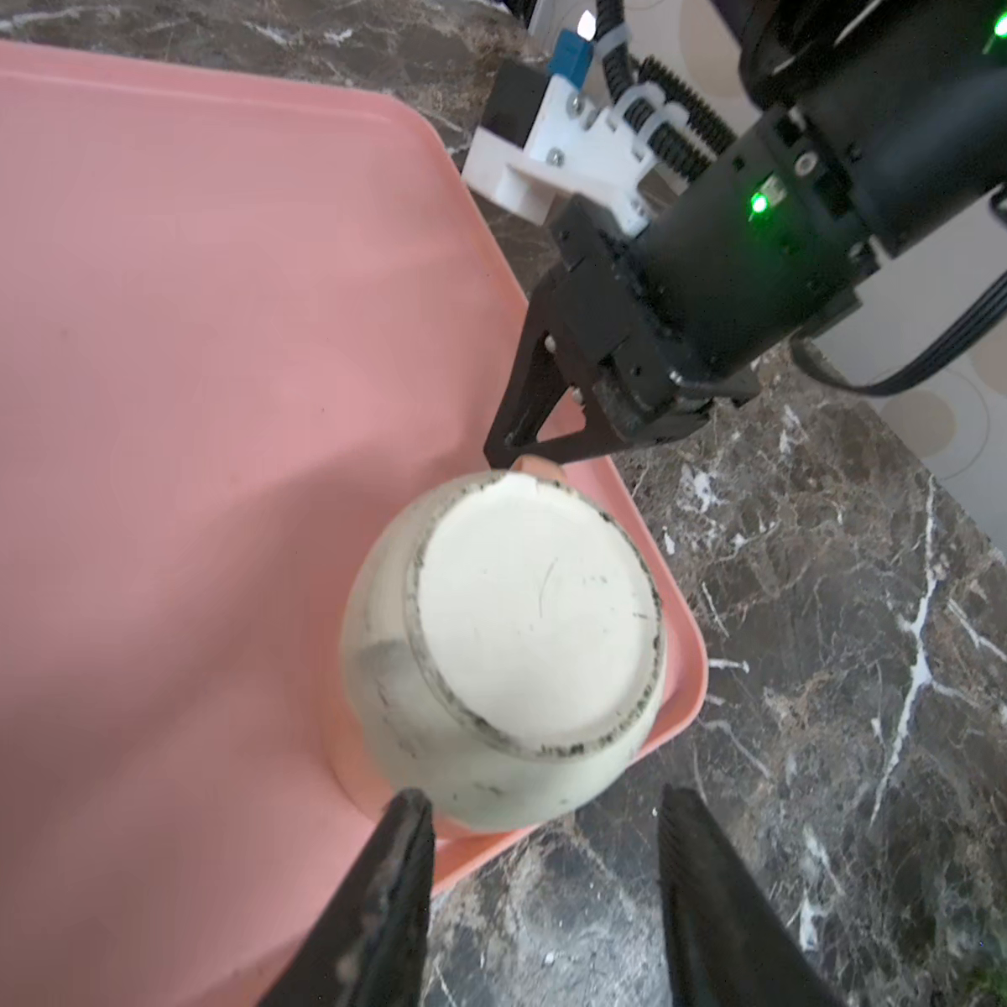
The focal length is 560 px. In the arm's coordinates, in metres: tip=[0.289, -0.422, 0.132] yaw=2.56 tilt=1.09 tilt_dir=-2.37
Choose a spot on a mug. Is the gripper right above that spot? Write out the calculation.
Mug: pixel (513, 627)
Spot straight below the gripper: (479, 845)
Gap right in the picture ≈ -0.001 m
Gap up in the picture ≈ 0.036 m
Picture right, in the arm's axes = (cos(yaw), sin(yaw)) = (cos(2.56), sin(2.56)) = (-0.836, 0.549)
Picture up, in the arm's axes = (-sin(yaw), cos(yaw)) = (-0.549, -0.836)
Move = gap right × picture right + gap up × picture up = -0.001 × (-0.836, 0.549) + 0.036 × (-0.549, -0.836) = (-0.019, -0.031) m
New position = tip + move = (0.289, -0.422) + (-0.019, -0.031) = (0.270, -0.453) m
Length of the move = √((-0.019)² + (-0.031)²) = 0.036 m
Lined up (within 0.02 m)? 0.036 ≥ 0.02, so no
